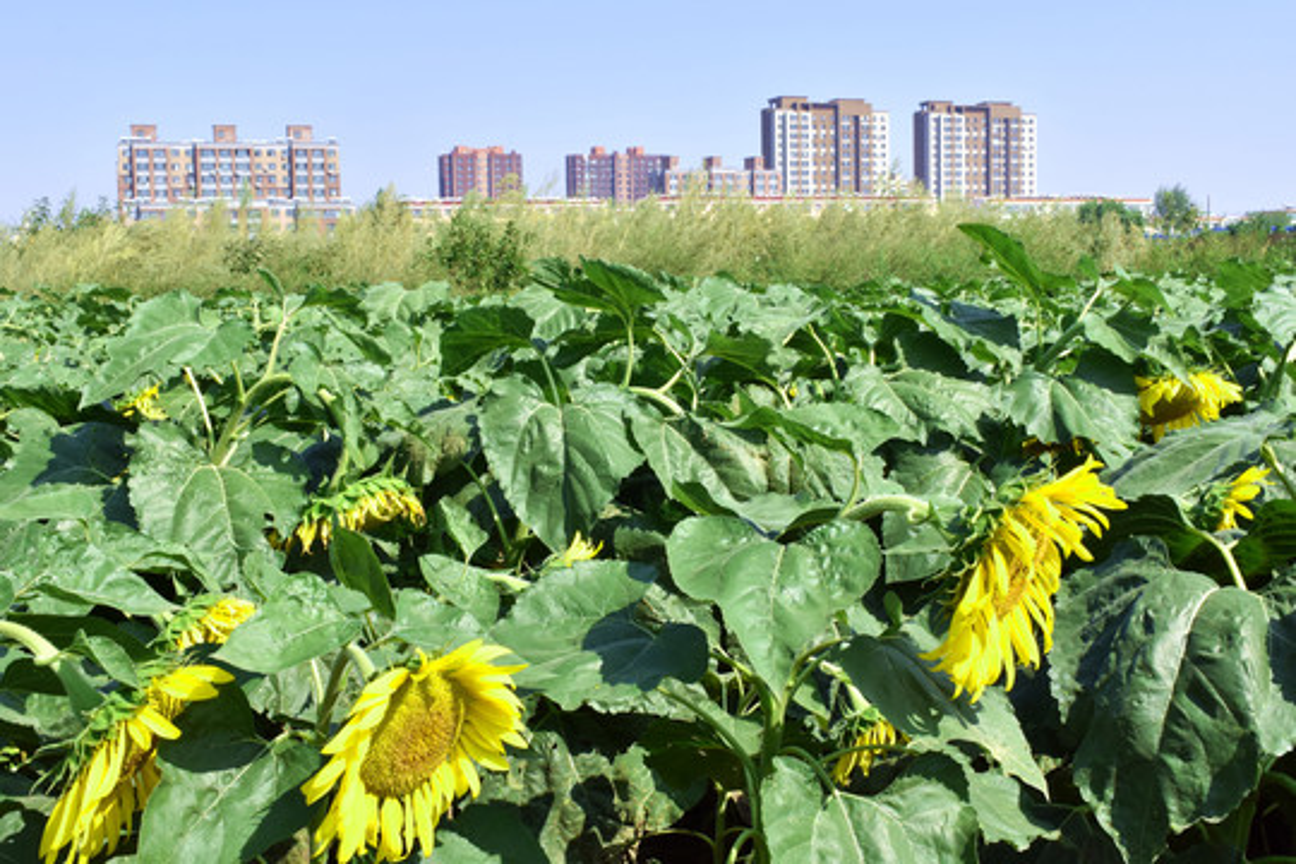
Q: How far away does the green leaf at pixel 937,704 sit from the point where this was shot, in feet? Digits only.
A: 6.4
Q: What's the range from the camera to the yellow sunflower at pixel 1021,579, in feet? Digits only.
A: 6.2
Q: Find the depth of point 963,615. In feet, please. Digits only.
A: 6.2
